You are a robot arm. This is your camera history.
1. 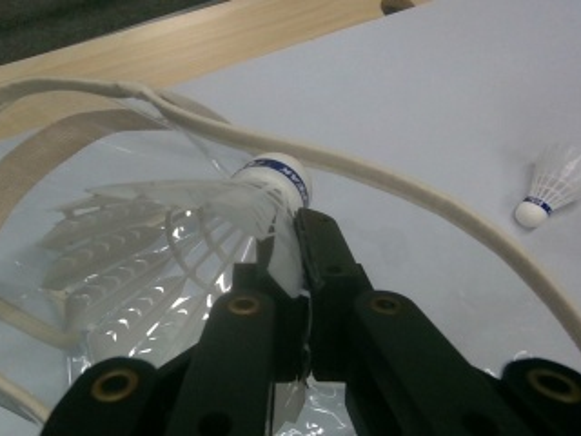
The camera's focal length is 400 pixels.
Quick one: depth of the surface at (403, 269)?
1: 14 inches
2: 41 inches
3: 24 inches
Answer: 1: 14 inches
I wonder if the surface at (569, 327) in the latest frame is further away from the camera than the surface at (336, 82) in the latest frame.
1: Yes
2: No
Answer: 2: No
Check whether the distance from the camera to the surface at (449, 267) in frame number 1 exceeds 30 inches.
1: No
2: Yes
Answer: 1: No
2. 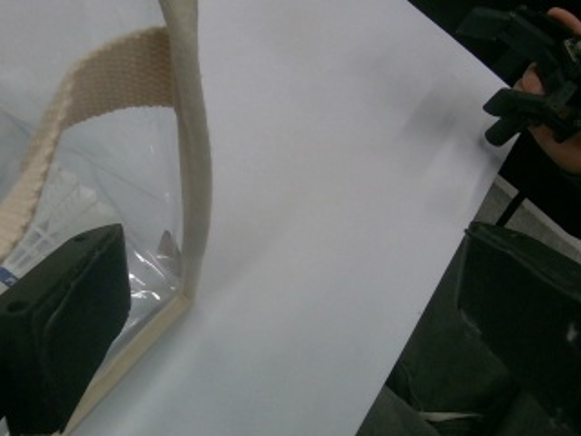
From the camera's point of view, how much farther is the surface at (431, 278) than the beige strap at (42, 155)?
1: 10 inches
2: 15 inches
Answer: 1: 10 inches
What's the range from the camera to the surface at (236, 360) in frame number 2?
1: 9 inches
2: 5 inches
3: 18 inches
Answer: 1: 9 inches
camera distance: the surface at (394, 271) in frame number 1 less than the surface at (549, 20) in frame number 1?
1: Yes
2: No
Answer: 1: Yes
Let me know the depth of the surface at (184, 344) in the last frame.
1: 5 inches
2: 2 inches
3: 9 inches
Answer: 3: 9 inches
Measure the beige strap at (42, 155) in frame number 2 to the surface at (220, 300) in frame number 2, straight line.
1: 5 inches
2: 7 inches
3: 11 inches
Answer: 2: 7 inches
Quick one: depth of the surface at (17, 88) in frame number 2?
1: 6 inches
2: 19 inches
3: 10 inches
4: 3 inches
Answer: 3: 10 inches
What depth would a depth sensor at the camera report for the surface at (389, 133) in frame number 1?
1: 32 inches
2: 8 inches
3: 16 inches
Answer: 3: 16 inches
